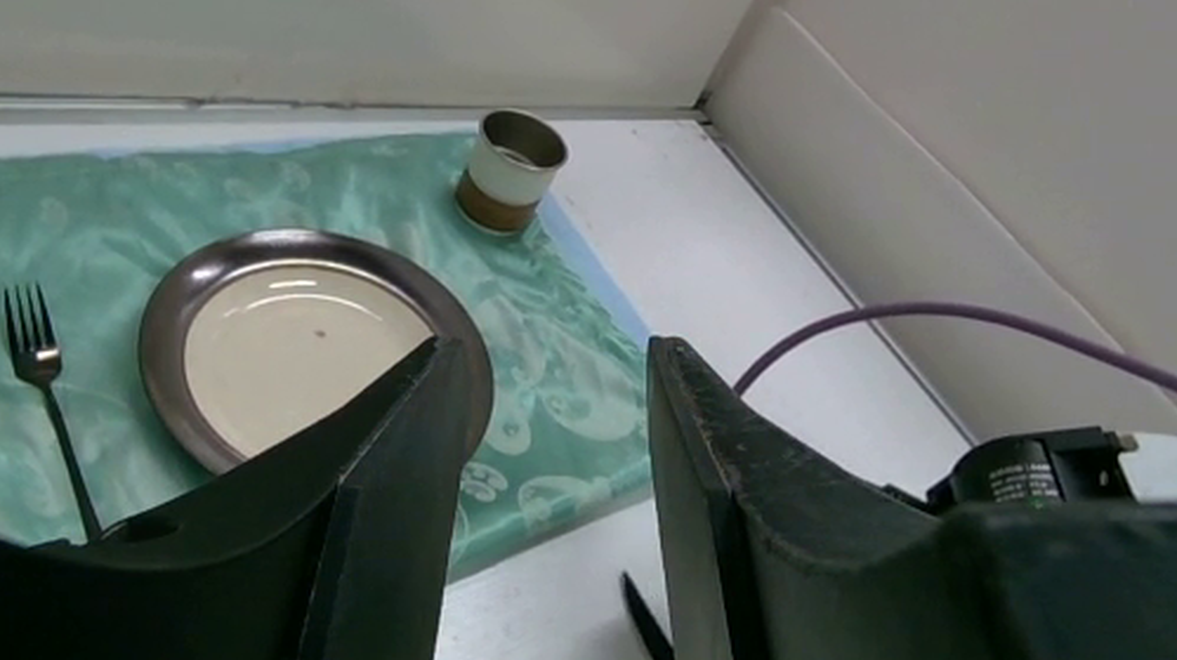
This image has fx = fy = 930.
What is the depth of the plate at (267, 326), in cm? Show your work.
Physical size ≈ 21.7 cm
Opposite edges: (139, 358), (478, 332)
Size in pixels = √((478 − 139)² + (358 − 332)²) = 340 px
Distance = focal length × physical size ÷ size in pixels = 930 × 21.7 ÷ 340 = 59.4 cm
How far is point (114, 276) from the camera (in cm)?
57.1
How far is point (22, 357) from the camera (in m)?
0.514
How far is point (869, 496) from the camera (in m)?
0.082
